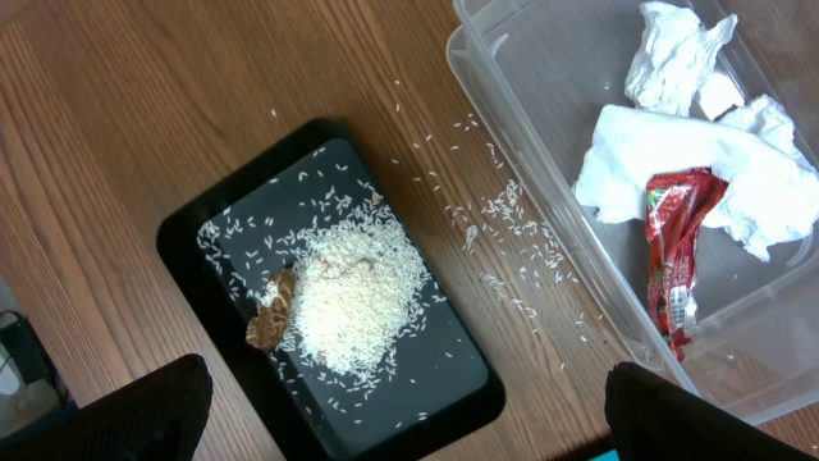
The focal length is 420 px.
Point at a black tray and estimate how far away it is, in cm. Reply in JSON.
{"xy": [444, 384], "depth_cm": 36.0}
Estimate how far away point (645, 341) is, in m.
0.335
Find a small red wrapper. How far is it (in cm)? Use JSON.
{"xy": [683, 194], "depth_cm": 29.5}
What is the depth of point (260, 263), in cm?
36.7
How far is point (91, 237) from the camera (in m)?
0.384
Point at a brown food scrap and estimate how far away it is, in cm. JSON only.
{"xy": [269, 324], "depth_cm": 34.8}
